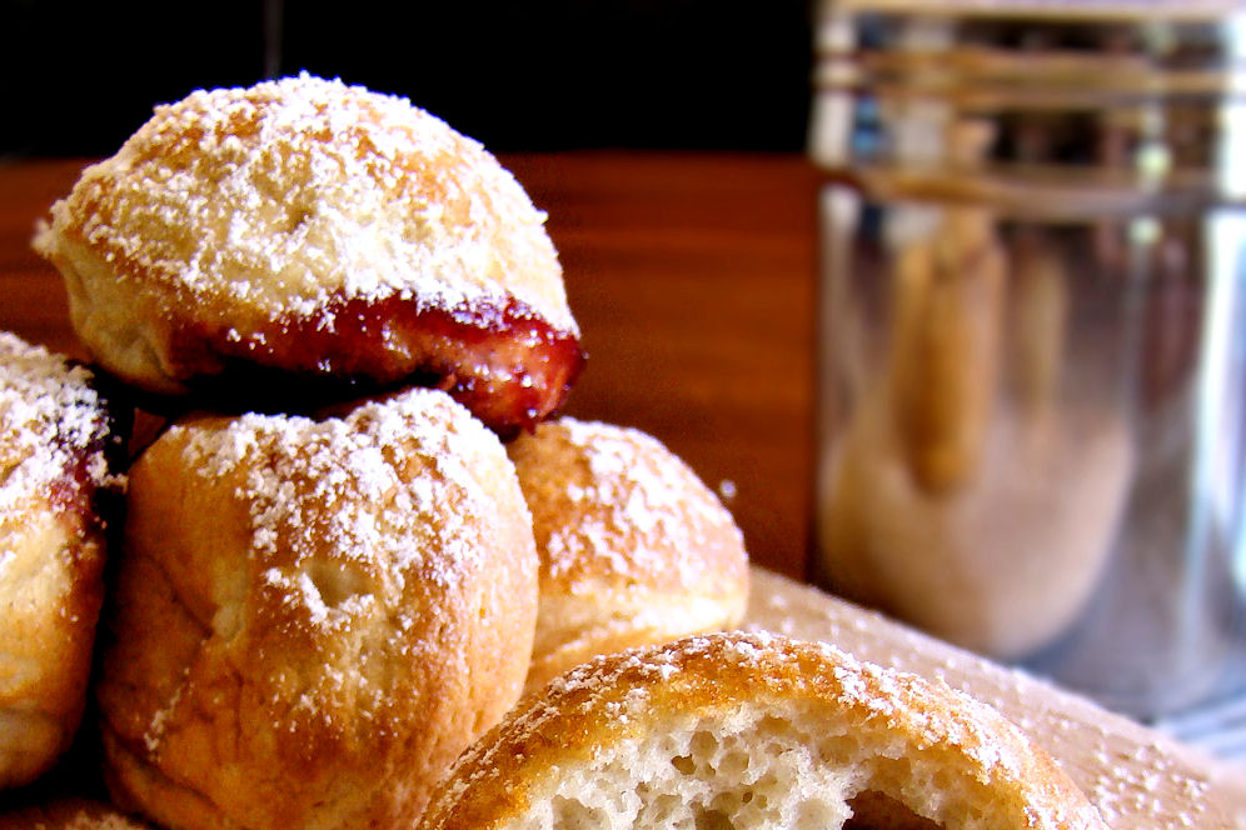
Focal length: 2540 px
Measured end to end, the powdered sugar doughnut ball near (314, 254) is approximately 1.7 in.
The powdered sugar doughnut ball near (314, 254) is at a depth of 8.3 in.
